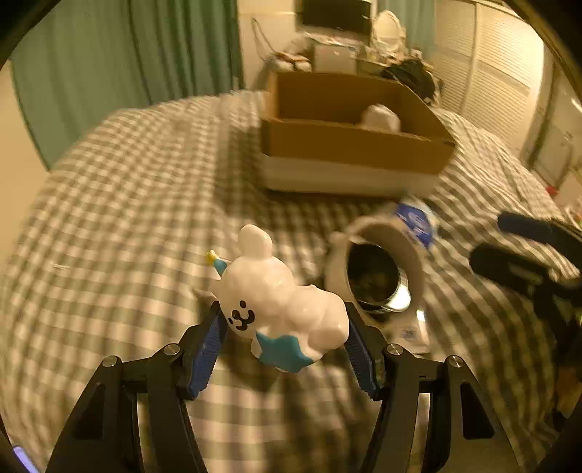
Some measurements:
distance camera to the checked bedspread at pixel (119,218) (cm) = 16.2
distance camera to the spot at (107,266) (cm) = 12.5
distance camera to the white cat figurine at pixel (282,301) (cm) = 9.1
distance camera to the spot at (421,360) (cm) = 6.9
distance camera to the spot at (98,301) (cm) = 10.1
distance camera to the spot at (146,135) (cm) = 25.5
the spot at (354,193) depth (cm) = 25.5
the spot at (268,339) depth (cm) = 9.3
